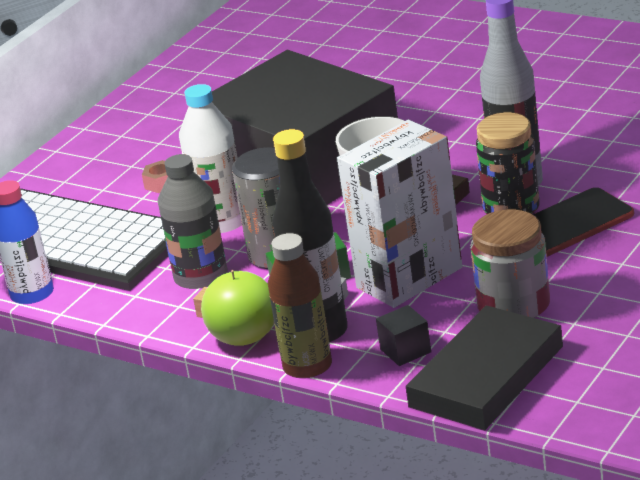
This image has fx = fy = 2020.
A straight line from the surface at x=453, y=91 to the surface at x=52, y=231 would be 0.54 meters long.
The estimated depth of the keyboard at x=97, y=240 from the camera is 2.31 meters.
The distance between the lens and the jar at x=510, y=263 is 2.03 meters.
